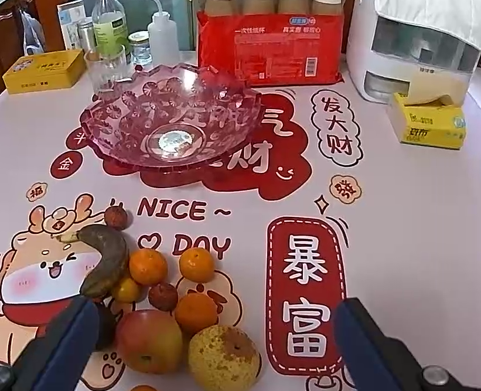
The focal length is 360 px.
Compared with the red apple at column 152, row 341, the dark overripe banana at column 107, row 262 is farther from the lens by 0.057 m.
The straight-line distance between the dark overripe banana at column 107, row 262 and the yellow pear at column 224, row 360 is 0.166 m.
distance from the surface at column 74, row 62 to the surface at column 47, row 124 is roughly 0.178 m
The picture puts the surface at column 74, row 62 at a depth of 0.689 m.
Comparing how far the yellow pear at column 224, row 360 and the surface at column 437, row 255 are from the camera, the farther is the surface at column 437, row 255.
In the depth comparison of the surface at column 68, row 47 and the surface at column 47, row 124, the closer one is the surface at column 47, row 124.
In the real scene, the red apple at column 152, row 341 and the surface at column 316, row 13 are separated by 0.602 m, point to point.
